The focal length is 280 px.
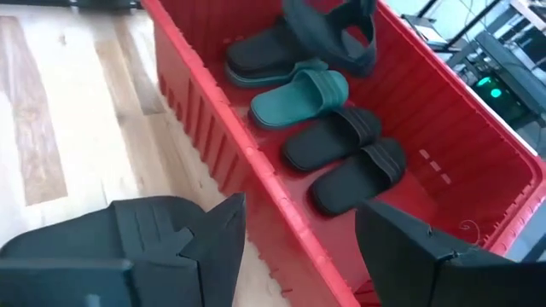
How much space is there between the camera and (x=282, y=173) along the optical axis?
1.723ft

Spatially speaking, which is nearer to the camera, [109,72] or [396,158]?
[109,72]

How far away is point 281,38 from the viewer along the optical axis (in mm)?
578

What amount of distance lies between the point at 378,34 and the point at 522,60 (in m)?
2.835

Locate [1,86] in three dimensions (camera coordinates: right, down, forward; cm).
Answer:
(-42.4, -10.7, 42.7)

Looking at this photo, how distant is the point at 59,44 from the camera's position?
500 mm

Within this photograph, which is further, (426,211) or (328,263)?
(426,211)

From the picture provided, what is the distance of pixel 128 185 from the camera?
424 mm

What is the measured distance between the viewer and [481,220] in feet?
1.339

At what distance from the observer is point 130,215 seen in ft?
1.154

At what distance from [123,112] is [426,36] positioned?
3.346 meters

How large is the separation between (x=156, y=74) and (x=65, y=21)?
0.198 metres

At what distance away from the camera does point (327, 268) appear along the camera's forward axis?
25.7cm

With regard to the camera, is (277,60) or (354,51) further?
(277,60)

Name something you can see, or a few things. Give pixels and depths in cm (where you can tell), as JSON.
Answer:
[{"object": "bin", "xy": [444, 149], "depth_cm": 54.2}, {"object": "dark slide", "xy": [328, 31]}]

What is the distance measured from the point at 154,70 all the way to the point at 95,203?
28.5 cm

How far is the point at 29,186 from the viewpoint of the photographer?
375mm

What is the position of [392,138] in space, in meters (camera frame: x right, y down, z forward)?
(0.264, -0.038, 0.614)
